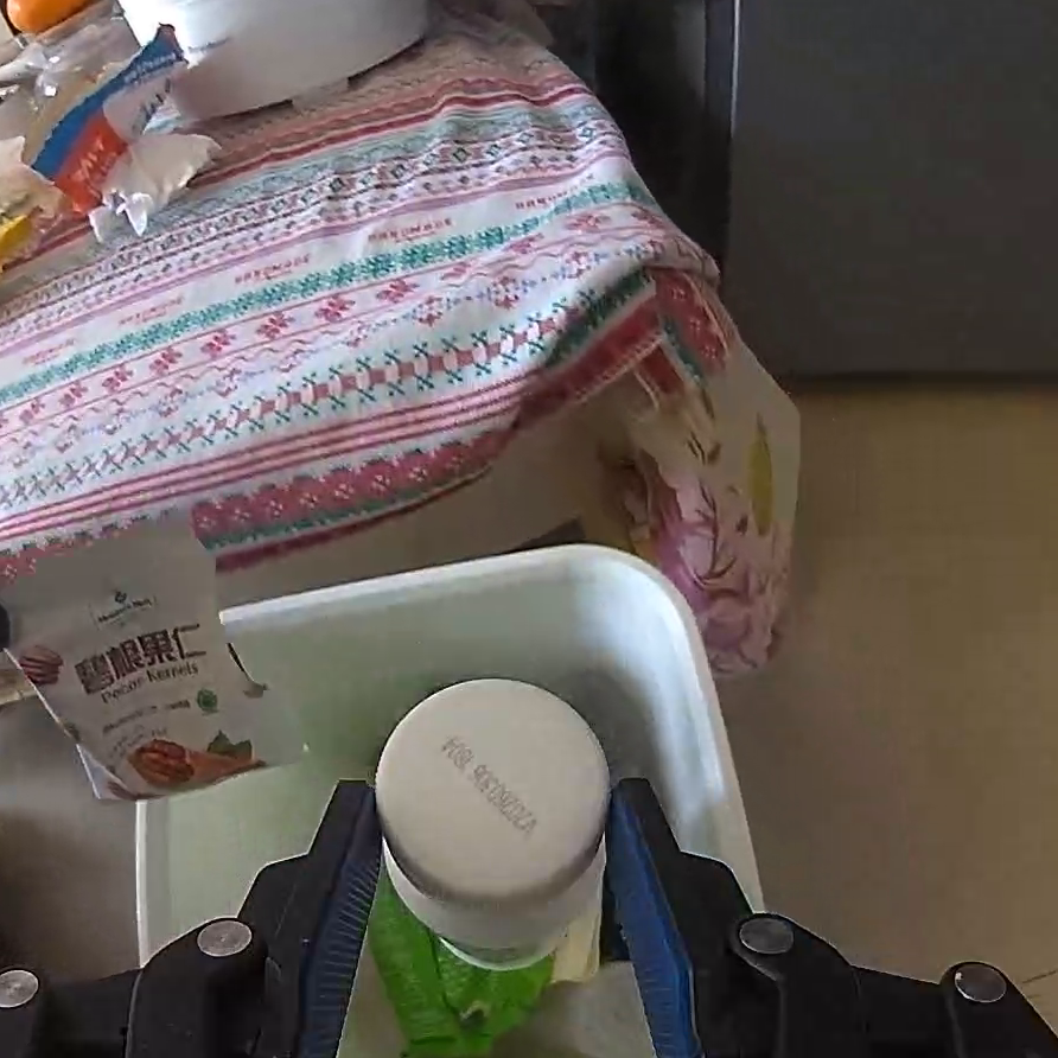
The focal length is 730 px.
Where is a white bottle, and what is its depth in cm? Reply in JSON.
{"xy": [494, 777], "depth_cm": 11.1}
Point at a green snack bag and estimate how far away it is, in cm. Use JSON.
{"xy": [454, 1007], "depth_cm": 33.0}
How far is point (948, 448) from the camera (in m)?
0.566
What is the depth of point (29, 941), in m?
0.496
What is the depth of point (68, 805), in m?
0.543
